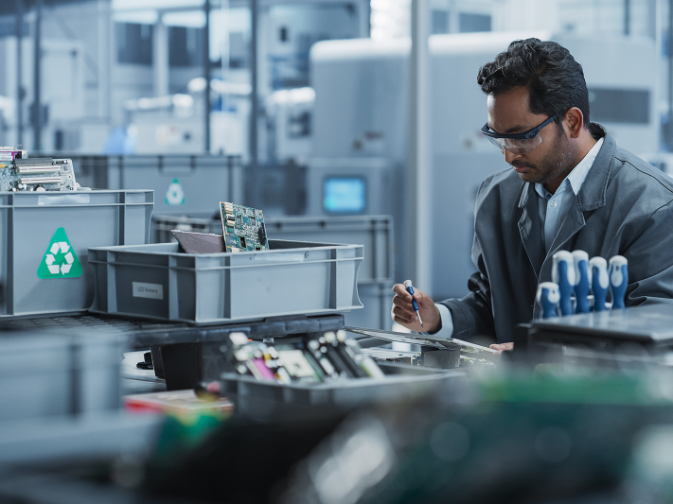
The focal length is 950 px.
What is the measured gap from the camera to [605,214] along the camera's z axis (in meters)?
2.11

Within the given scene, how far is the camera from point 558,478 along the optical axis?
0.72 metres

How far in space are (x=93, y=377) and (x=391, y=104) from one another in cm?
572

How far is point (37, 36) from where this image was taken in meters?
8.44

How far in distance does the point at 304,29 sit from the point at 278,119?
30.7 inches

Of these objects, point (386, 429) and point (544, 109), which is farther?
point (544, 109)

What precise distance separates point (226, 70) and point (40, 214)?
619 centimetres

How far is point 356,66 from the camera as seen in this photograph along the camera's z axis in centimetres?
674

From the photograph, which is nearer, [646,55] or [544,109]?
[544,109]

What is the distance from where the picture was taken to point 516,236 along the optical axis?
2308 mm

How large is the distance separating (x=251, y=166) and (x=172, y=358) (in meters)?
5.93

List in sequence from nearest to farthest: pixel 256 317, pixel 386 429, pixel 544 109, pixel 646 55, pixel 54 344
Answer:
1. pixel 386 429
2. pixel 54 344
3. pixel 256 317
4. pixel 544 109
5. pixel 646 55

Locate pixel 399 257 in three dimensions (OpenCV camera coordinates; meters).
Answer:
(0.43, 0.04, 6.44)

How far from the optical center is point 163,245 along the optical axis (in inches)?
76.9

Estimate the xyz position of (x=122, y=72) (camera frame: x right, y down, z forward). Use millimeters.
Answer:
(-1853, -1561, 8355)

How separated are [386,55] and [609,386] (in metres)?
5.86

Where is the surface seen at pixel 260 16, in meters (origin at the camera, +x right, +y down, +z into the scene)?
(-0.62, -1.94, 7.86)

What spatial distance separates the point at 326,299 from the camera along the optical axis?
71.7 inches

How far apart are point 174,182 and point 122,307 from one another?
2.63m

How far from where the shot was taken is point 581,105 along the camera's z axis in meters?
2.17

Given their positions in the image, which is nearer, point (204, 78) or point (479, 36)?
point (479, 36)

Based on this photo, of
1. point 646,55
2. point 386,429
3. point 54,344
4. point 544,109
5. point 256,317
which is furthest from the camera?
point 646,55

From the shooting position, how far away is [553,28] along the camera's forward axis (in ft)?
22.2
